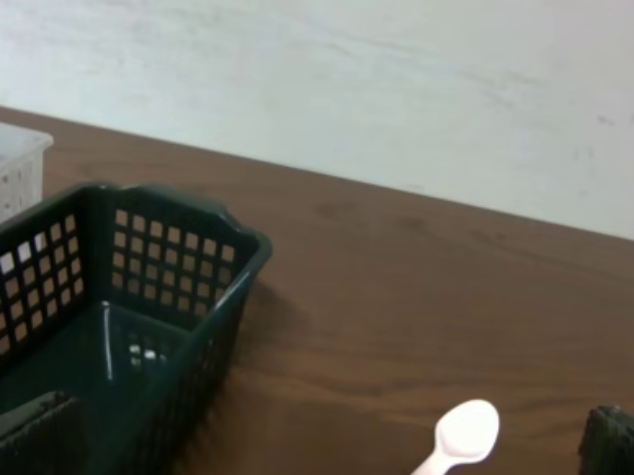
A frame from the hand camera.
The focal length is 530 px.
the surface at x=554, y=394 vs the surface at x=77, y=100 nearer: the surface at x=554, y=394
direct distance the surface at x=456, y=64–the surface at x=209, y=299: 14.2 inches
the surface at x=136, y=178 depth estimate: 20.6 inches
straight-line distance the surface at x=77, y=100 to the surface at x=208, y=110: 5.8 inches
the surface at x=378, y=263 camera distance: 18.7 inches
